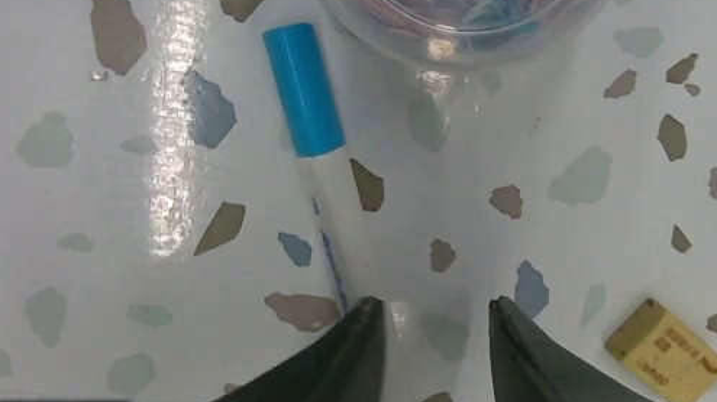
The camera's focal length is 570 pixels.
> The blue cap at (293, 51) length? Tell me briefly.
3.1 centimeters end to end.
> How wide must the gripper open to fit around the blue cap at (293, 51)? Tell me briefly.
Probably around 1.2 centimeters.
